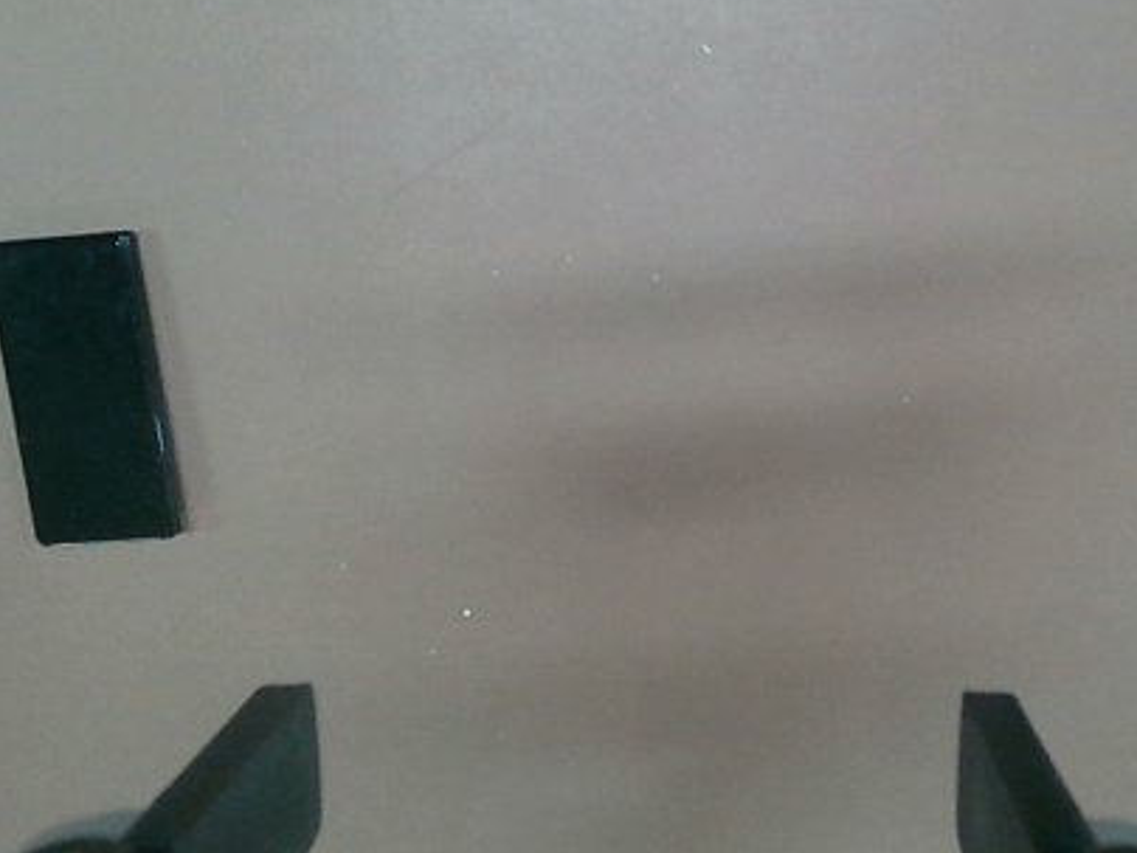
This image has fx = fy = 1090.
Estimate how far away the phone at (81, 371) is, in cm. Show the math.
Real span ≈ 15.6 cm
Opposite edges: (59, 237), (110, 540)
Apparent span = √((110 − 59)² + (540 − 237)²) = 307 px
Distance from the camera = focal length × real span / apparent span = 1090 × 15.6 / 307 = 55.4 cm
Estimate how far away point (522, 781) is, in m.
0.593
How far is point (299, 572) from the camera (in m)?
0.567
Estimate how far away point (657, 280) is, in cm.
54.5
